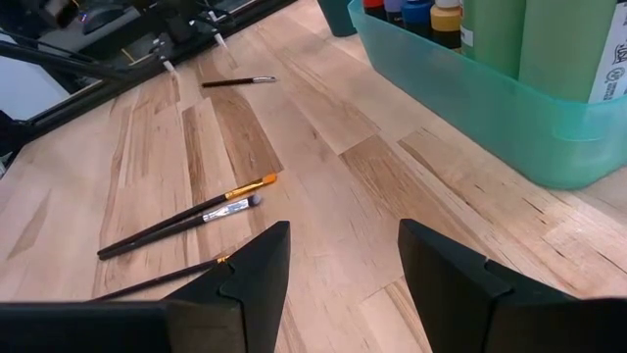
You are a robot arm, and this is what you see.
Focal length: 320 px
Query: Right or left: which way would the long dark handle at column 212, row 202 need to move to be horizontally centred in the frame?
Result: Right.
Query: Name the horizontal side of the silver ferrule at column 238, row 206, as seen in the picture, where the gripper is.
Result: Right.
